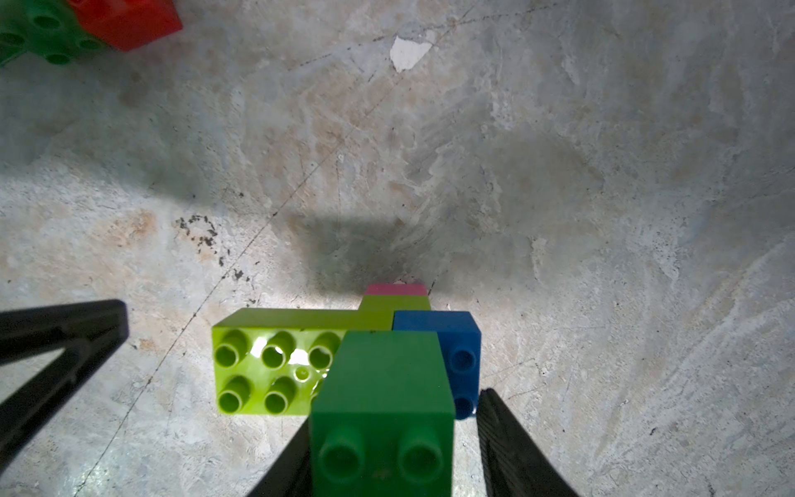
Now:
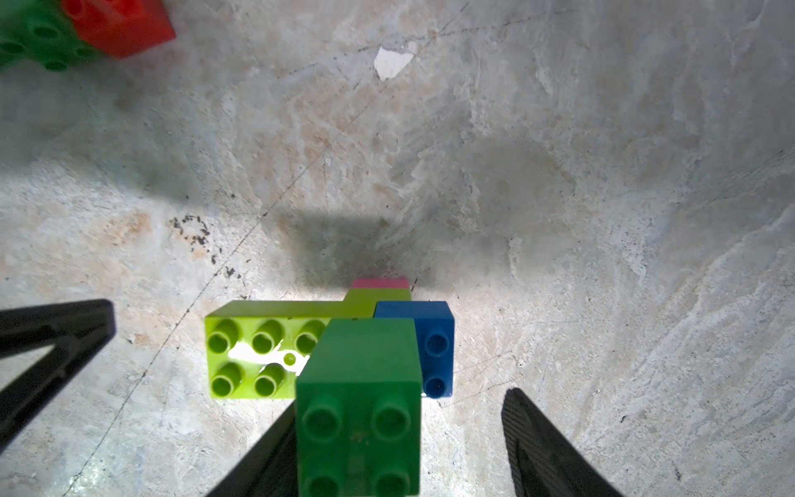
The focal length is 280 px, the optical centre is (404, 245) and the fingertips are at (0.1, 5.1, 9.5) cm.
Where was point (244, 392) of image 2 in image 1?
[254, 408]
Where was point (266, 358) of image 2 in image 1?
[277, 372]
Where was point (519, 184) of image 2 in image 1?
[543, 182]
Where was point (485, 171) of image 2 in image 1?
[507, 167]
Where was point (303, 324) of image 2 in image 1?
[316, 337]
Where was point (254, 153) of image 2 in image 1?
[263, 150]
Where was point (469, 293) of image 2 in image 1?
[489, 297]
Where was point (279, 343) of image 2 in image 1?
[290, 357]
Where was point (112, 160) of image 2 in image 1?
[117, 158]
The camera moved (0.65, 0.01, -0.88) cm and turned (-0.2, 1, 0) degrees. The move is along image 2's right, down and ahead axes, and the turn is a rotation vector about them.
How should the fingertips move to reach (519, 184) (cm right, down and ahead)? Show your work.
In image 1: (543, 182)
Lens distortion: small
With the camera's turn undone = (543, 182) rotated by (0.2, -1, 0) degrees = (537, 182)
Parallax in x = 537 - 519 = 18 px
Pixels from centre = 537 - 404 = 133 px
Depth = (focal length * move right - pixels from centre * move ahead) / parallax = (280 * 0.65 - 133 * (-0.88)) / 18 = (182 - (-117.04)) / 18 = 299.04 / 18 = 16.6 cm
Right of the camera ~ 6.8 cm
Down from the camera ~ -3.4 cm
From the fingertips = (right, down, depth) - fingertips = (6.8, -3.4, 16.6) - (0.1, 5.1, 9.5) = (6.7, -8.5, 7.1) cm
Would the fingertips close on that exact spot? no
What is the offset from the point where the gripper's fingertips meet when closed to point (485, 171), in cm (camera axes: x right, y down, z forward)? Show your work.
In image 1: (507, 167)
Lens distortion: small
With the camera's turn undone = (507, 167) rotated by (0.2, -1, 0) degrees = (502, 166)
Parallax in x = 502 - 485 = 17 px
Pixels from centre = 502 - 404 = 98 px
Depth = (focal length * move right - pixels from centre * move ahead) / parallax = (280 * 0.65 - 98 * (-0.88)) / 17 = (182 - (-86.24)) / 17 = 268.24 / 17 = 15.8 cm
Right of the camera ~ 4.6 cm
Down from the camera ~ -3.9 cm
From the fingertips = (right, down, depth) - fingertips = (4.6, -3.9, 15.8) - (0.1, 5.1, 9.5) = (4.5, -9.0, 6.3) cm
Would the fingertips close on that exact spot? no
